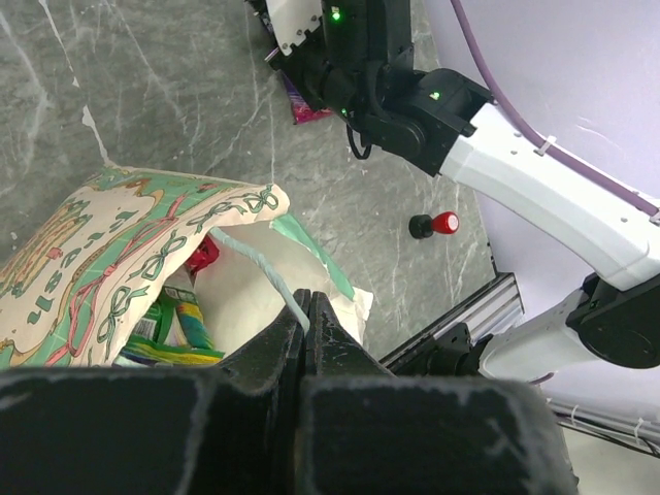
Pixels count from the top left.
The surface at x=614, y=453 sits 96.7 cm from the camera.
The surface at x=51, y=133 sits 39.1 cm from the camera.
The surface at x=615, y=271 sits 31.1 cm from the camera.
